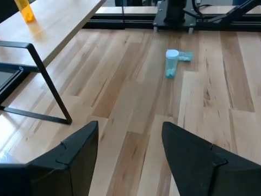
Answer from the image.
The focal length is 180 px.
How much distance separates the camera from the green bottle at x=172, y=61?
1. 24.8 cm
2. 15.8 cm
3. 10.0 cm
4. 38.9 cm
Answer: 4
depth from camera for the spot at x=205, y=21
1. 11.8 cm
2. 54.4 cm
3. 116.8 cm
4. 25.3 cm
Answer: 2
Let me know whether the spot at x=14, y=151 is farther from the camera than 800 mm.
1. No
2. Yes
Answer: 1
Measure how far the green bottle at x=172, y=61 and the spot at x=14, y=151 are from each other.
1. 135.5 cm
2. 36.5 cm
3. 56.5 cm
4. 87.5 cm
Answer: 2
